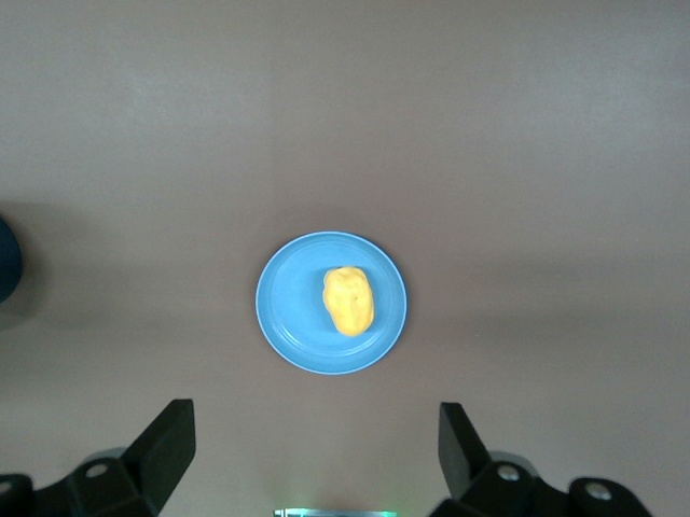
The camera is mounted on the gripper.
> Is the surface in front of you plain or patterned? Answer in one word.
Plain
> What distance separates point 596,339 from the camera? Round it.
About 57 centimeters.
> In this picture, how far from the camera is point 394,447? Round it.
About 61 centimeters.
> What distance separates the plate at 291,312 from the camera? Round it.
About 57 centimeters.
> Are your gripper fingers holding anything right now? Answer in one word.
No
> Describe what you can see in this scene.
A round blue plate with a lumpy yellow object on it sits on a plain greyish-beige surface. Part of a dark blue rounded object shows at the left edge, and a thin, shiny pale-green strip is at the bottom edge. Your two black gripper fingers reach in from the lower corners.
